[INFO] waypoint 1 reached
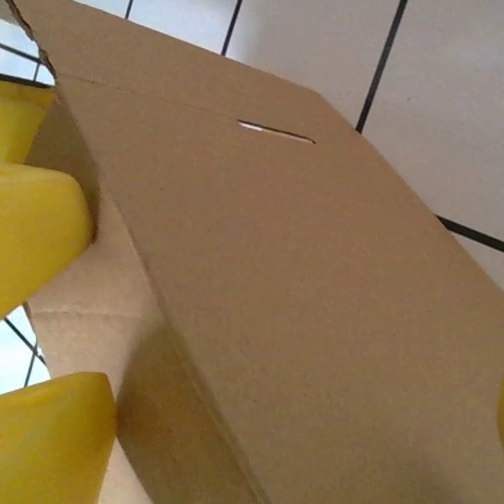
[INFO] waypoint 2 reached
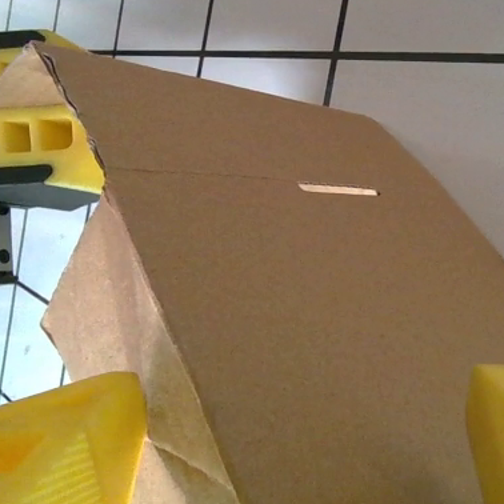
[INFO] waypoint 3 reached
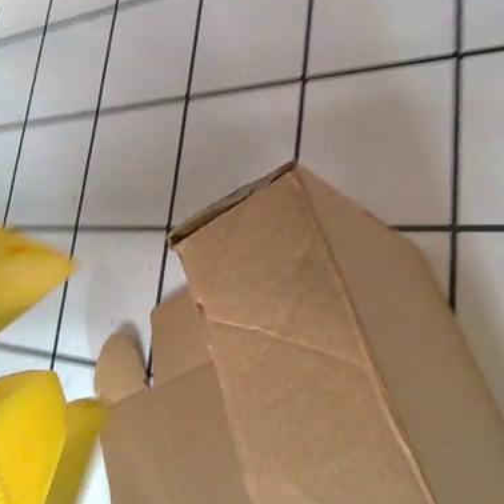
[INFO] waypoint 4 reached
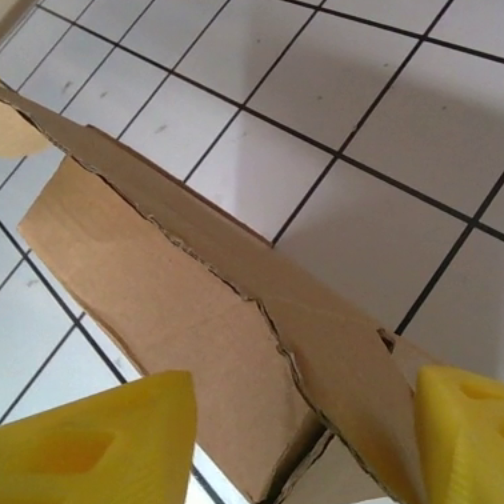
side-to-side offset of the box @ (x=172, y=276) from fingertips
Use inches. left 1.4 in
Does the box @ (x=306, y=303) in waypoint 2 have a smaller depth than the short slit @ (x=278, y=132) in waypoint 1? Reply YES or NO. YES
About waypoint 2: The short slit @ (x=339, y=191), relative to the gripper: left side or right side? right
